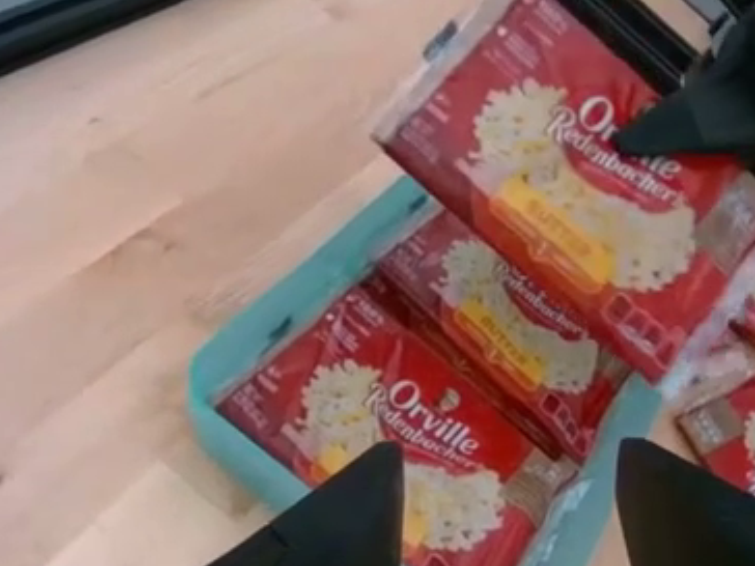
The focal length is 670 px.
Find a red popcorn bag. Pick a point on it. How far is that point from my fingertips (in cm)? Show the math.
Where the fingertips would meet: at (513, 472), depth ≈ 11.0 cm
Red popcorn bag: at (355, 388), depth ≈ 32.3 cm
Forward = object depth − fingertip depth = 32.3 − 11.0 = 21.3 cm
Right of the fingertips ≈ -5.6 cm
Down from the fingertips ≈ -0.3 cm
Distance = √(forward² + right² + down²) = √(21.3² + (-5.6)² + (-0.3)²) = 22.0 cm
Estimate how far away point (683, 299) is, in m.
0.296
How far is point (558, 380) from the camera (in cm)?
37.8
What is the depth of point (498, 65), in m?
0.289
